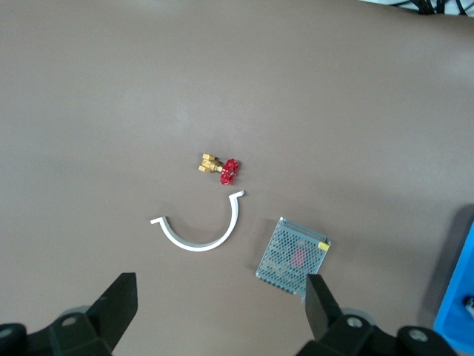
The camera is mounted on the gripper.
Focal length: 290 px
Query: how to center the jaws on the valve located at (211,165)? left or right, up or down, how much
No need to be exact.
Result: left by 4 cm, up by 6 cm
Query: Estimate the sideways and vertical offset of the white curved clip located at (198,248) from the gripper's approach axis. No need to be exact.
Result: left by 7 cm, down by 11 cm
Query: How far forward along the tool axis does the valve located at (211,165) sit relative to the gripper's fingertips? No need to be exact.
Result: ~39 cm
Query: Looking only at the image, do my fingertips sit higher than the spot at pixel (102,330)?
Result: yes
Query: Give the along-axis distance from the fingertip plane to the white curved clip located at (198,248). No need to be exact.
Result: ~40 cm
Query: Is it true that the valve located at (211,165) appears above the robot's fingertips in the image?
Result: yes
